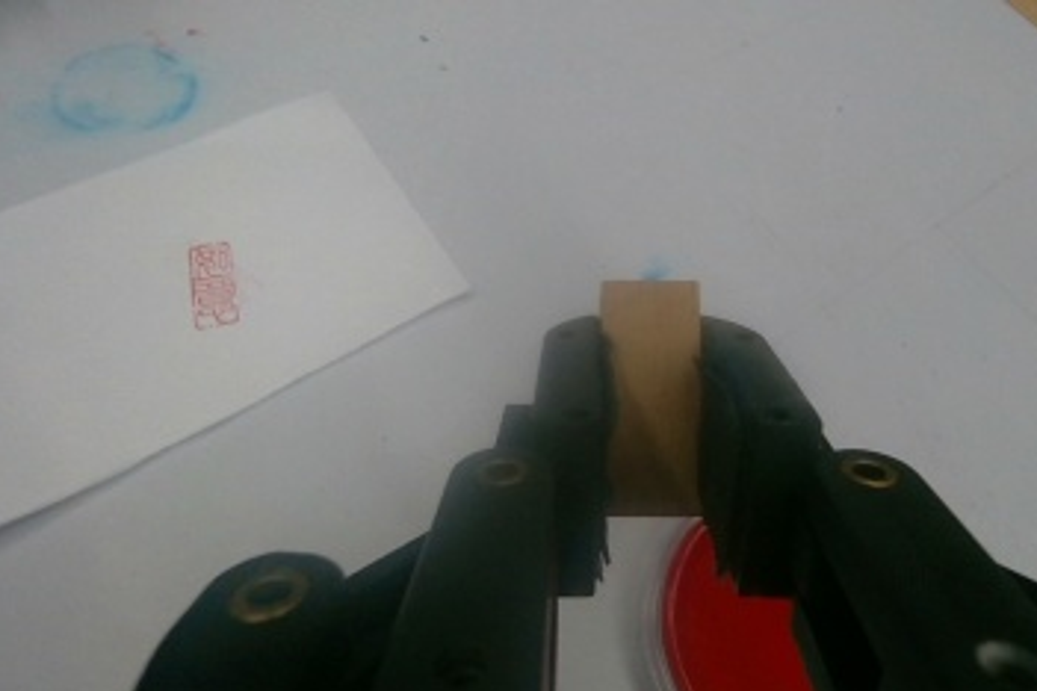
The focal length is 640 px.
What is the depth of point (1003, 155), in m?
0.286
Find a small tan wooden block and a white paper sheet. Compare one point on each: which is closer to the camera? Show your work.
Small tan wooden block: pixel (651, 308), depth ≈ 10.8 cm
White paper sheet: pixel (175, 284), depth ≈ 20.7 cm
Compare the depths: 10.8 < 20.7
Closer: small tan wooden block
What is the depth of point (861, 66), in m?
0.297
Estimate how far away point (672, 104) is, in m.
0.270
